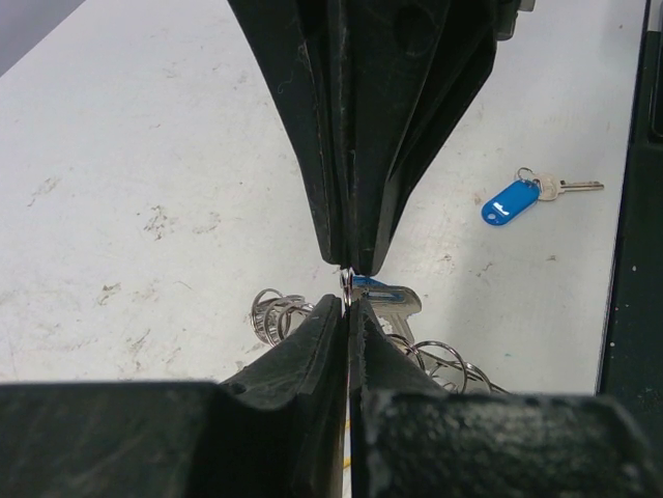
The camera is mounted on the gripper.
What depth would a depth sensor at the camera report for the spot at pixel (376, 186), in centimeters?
11 cm.

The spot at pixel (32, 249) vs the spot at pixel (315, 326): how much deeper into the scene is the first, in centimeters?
29 cm.

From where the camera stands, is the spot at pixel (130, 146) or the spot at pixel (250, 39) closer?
The spot at pixel (250, 39).

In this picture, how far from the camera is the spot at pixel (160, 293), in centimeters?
35 cm.

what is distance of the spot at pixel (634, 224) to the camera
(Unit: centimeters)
30 cm.

